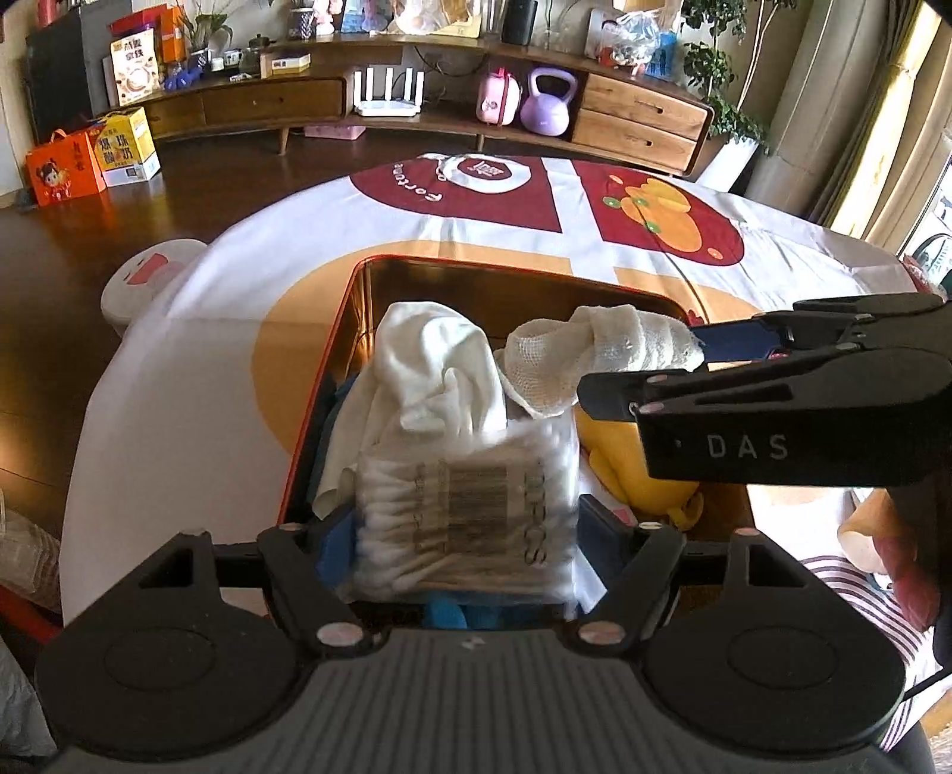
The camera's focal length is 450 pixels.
If the white cloth seen at x=543, y=361 is your reference, is the cotton swab pack seen at x=477, y=517 up or down in this image? down
Is the cotton swab pack seen at x=477, y=517 more than 1.1 inches in width? yes
The yellow soft toy seen at x=616, y=455 is the goal; which way does the cotton swab pack seen at x=477, y=517 move relative to the camera: farther or closer? farther
